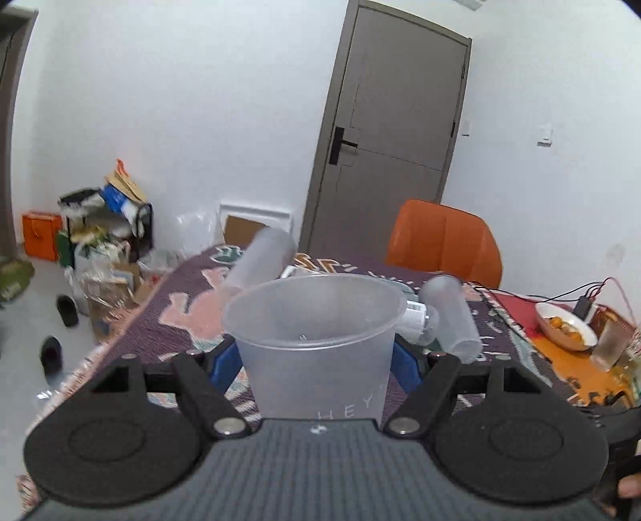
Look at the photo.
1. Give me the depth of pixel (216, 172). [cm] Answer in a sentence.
Pixel (216, 172) appears at a camera distance of 168.9 centimetres.
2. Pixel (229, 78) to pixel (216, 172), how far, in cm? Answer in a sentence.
The real-world distance between pixel (229, 78) and pixel (216, 172) is approximately 59.3 centimetres.
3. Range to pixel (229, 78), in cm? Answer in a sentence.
Along the camera's viewing axis, pixel (229, 78) is 146.3 centimetres out.
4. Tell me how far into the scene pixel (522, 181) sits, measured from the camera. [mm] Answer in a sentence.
The estimated depth of pixel (522, 181) from the camera is 1107 millimetres.
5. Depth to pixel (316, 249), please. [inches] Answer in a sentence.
Pixel (316, 249) sits 76.4 inches from the camera.
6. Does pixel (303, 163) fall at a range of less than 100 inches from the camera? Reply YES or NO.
YES
